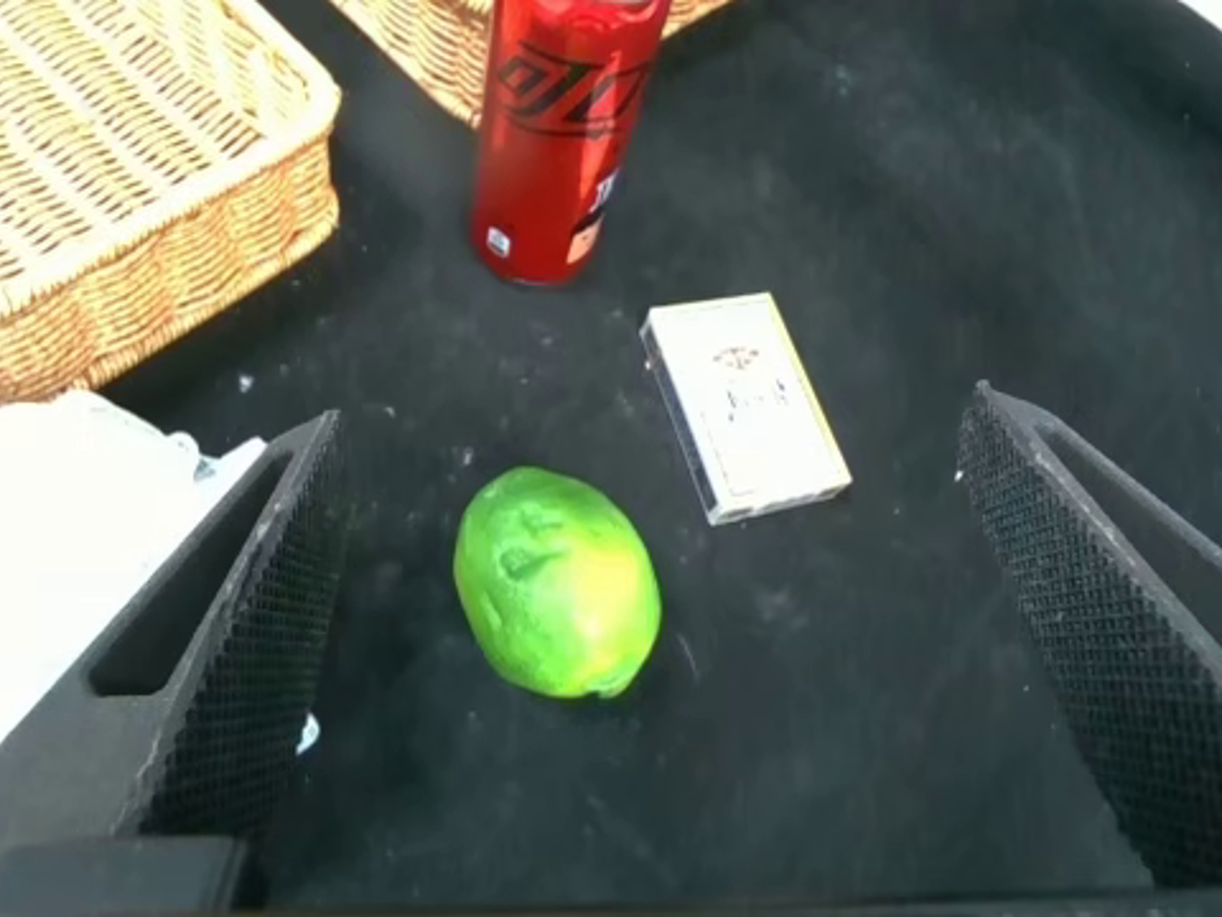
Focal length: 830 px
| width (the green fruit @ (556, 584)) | 2.6 inches |
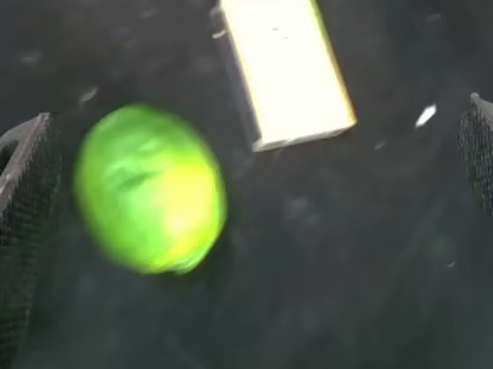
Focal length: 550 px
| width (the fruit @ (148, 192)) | 2.7 inches |
